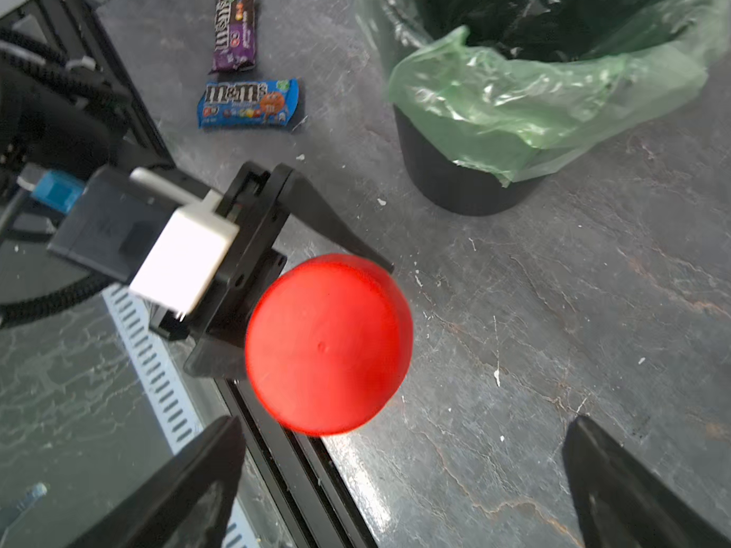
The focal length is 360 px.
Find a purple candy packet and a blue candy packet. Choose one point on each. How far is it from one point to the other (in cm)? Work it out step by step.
Purple candy packet: pixel (236, 7), depth ≈ 47.6 cm
Blue candy packet: pixel (236, 104), depth ≈ 44.6 cm
Gap across the image ≈ 13.3 cm
Depth gap = 47.6 - 44.6 = 3.0 cm
Distance = √(gap across the image² + depth gap²) = √(13.3² + 3.0²) = 13.6 cm
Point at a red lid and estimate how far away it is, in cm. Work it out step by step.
Pixel: (331, 331)
Opposite edges: (284, 274), (374, 415)
Size in the image = √((374 - 284)² + (415 - 274)²) = 167 px
Physical size ≈ 6.3 cm
Depth = focal length · physical size / size in the image = 360 · 6.3 / 167 = 13.6 cm
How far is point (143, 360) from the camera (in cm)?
39.8
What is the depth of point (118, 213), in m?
0.116
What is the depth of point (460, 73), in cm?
16.8
